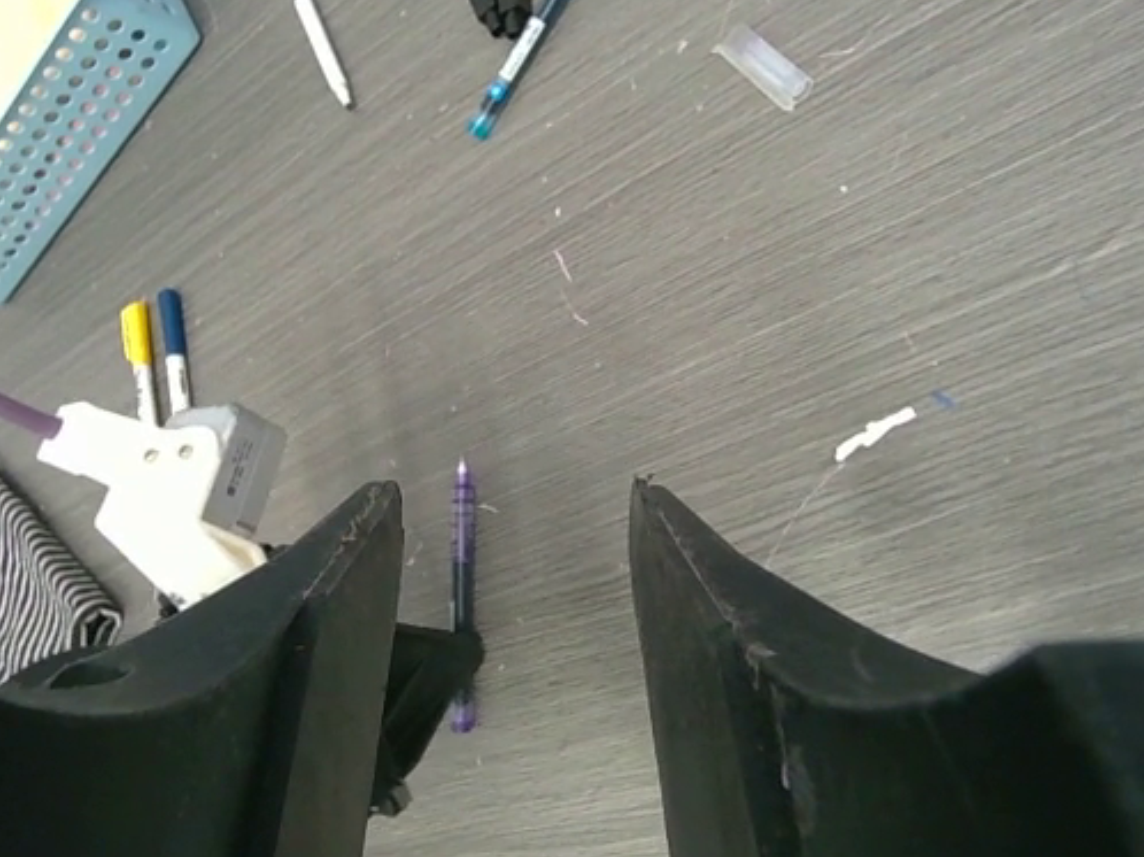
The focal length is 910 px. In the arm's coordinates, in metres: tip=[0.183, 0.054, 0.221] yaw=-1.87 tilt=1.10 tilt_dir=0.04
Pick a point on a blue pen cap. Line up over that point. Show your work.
Blue pen cap: at (173, 315)
Where the gripper would land: (834, 499)
Error right in the image ≈ -0.379 m
Error up in the image ≈ 0.110 m
Image right, in the arm's axes = (cos(yaw), sin(yaw)) = (cos(-1.87), sin(-1.87)) = (-0.295, -0.956)
Image up, in the arm's axes = (-sin(yaw), cos(yaw)) = (0.956, -0.295)
Move = error right * image right + error up * image up = -0.379 * (-0.295, -0.956) + 0.110 * (0.956, -0.295) = (0.217, 0.330) m
Target = tip + move = (0.183, 0.054) + (0.217, 0.330) = (0.400, 0.384) m
Distance to move = sqrt(0.217^2 + 0.330^2) = 0.395 m
Lined up before moving (within 0.02 m)? 0.395 >= 0.02, so no
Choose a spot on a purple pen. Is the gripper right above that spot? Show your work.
Purple pen: at (465, 495)
Where the gripper would land: (834, 499)
Error right in the image ≈ -0.167 m
Error up in the image ≈ 0.003 m
Image right, in the arm's axes = (cos(yaw), sin(yaw)) = (cos(-1.87), sin(-1.87)) = (-0.295, -0.956)
Image up, in the arm's axes = (-sin(yaw), cos(yaw)) = (0.956, -0.295)
Move = error right * image right + error up * image up = -0.167 * (-0.295, -0.956) + 0.003 * (0.956, -0.295) = (0.052, 0.159) m
Target = tip + move = (0.183, 0.054) + (0.052, 0.159) = (0.235, 0.213) m
Distance to move = sqrt(0.052^2 + 0.159^2) = 0.167 m
Lined up (within 0.02 m)? 0.167 >= 0.02, so no
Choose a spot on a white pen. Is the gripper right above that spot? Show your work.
White pen: at (306, 5)
Where the gripper would land: (834, 499)
Error right in the image ≈ -0.270 m
Error up in the image ≈ 0.272 m
Image right, in the arm's axes = (cos(yaw), sin(yaw)) = (cos(-1.87), sin(-1.87)) = (-0.295, -0.956)
Image up, in the arm's axes = (-sin(yaw), cos(yaw)) = (0.956, -0.295)
Move = error right * image right + error up * image up = -0.270 * (-0.295, -0.956) + 0.272 * (0.956, -0.295) = (0.340, 0.178) m
Target = tip + move = (0.183, 0.054) + (0.340, 0.178) = (0.523, 0.232) m
Distance to move = sqrt(0.340^2 + 0.178^2) = 0.384 m
Lined up (within 0.02 m)? 0.384 >= 0.02, so no
